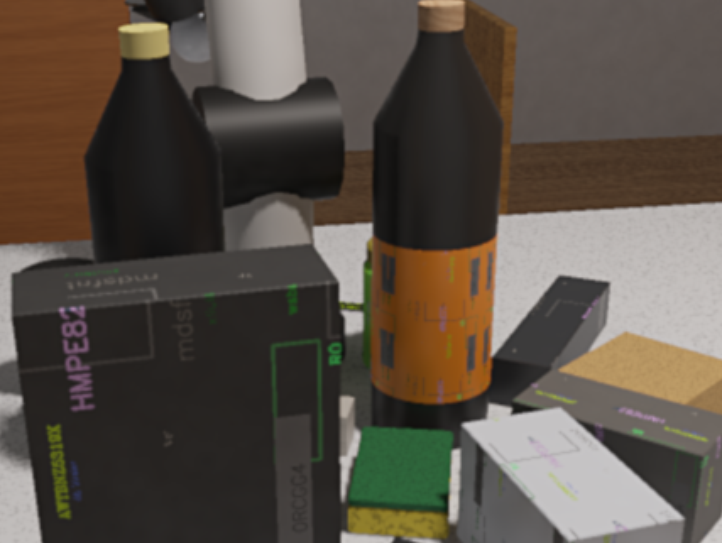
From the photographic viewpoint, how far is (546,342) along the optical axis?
0.941 meters

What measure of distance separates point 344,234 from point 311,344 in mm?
721

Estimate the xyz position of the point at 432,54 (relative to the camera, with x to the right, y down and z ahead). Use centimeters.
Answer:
(4.5, -14.0, 78.4)

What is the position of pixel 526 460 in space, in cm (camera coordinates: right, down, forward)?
(9.5, 11.0, 68.5)

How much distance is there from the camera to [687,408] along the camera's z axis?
0.768 metres

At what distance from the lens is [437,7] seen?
0.776 m

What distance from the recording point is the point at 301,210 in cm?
94.5

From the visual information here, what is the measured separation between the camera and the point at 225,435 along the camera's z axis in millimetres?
603

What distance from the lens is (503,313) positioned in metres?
1.102

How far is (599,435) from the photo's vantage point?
0.749 m

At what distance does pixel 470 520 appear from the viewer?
731 mm

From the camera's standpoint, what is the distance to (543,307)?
100.9cm

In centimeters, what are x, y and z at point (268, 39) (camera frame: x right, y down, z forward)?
(-7.2, -17.7, 91.1)

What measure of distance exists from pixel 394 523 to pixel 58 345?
28.3 centimetres
